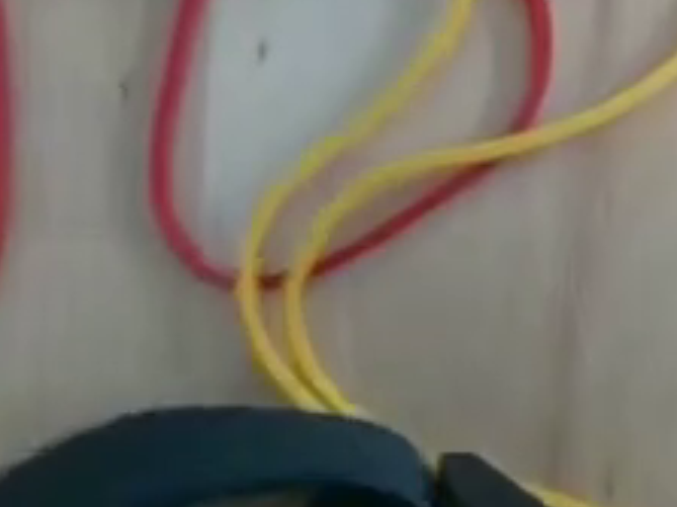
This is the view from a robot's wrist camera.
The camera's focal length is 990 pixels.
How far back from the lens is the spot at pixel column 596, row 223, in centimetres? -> 10.6 cm.
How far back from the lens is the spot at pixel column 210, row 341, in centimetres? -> 10.7 cm.
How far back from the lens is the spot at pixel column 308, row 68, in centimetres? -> 10.8 cm.
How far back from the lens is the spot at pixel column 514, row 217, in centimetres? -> 10.6 cm.
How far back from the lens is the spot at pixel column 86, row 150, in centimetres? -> 10.8 cm.
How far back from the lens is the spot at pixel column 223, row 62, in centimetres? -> 10.9 cm.
